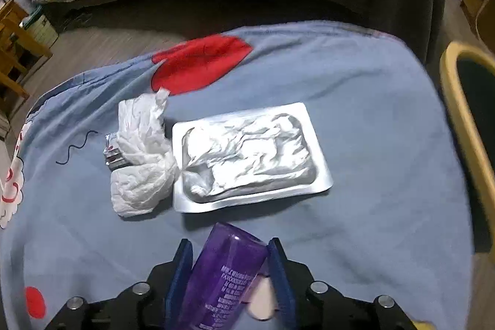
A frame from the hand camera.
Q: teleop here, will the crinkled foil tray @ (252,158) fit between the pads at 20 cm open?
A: Yes
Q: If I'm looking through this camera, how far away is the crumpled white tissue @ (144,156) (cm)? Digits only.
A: 14.8
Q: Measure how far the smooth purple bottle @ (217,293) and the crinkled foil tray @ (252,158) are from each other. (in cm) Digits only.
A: 7.9
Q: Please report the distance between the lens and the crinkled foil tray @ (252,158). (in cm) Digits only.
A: 13.6
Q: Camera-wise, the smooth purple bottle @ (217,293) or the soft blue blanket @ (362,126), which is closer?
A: smooth purple bottle
